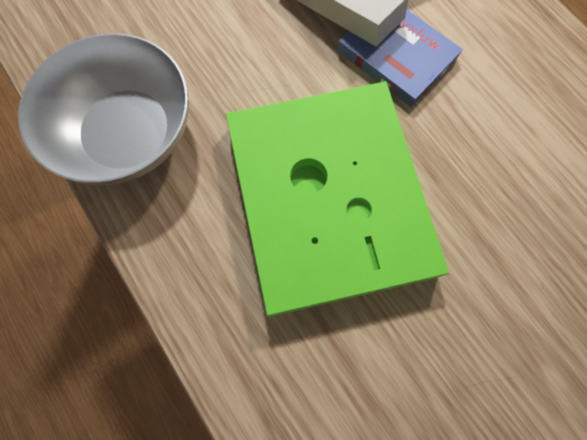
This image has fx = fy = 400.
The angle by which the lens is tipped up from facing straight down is 15 degrees.
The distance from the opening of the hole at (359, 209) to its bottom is 0.7 centimetres.
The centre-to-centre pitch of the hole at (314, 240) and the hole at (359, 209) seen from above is 5.0 centimetres.
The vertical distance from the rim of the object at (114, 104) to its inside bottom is 4.6 centimetres.
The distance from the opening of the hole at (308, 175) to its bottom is 1.7 centimetres.
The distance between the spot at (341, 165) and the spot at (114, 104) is 24.5 centimetres.
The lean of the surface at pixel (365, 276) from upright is 90 degrees.
